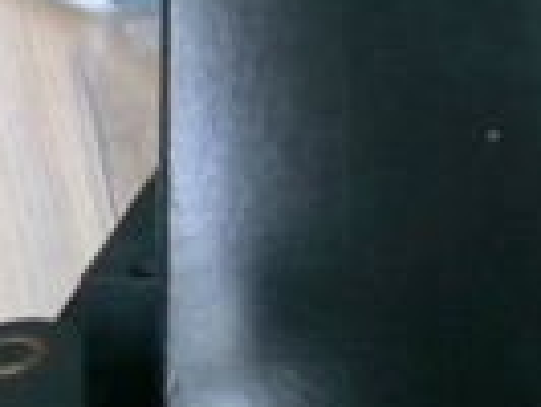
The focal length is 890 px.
point (359,352) z-depth: 67 millimetres
deeper object, point (50,286) vs point (63,356): point (50,286)
point (225,388) depth: 69 millimetres
estimated 3D distance, point (359,352) to point (63,356): 23 millimetres
distance from camera to point (262,103): 70 millimetres
